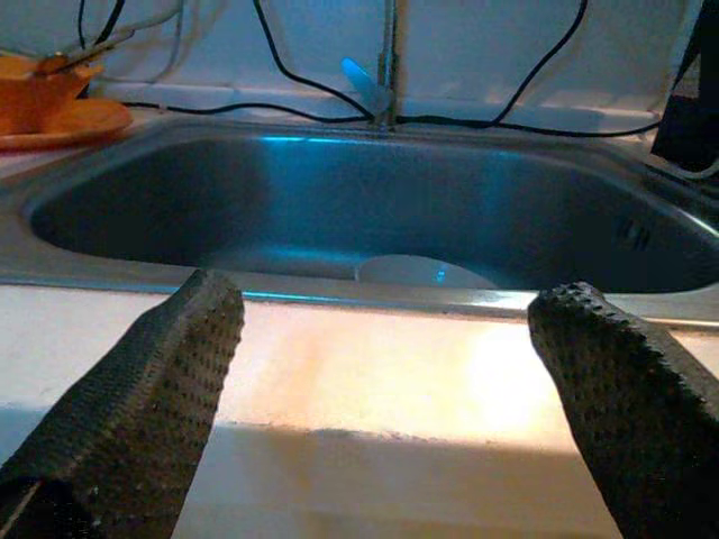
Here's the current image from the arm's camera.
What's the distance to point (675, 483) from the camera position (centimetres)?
Approx. 6.1 cm.
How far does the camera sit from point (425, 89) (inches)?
Approx. 23.2 in.
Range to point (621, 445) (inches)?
Approx. 2.8 in.
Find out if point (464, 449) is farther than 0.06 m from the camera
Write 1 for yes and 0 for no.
1
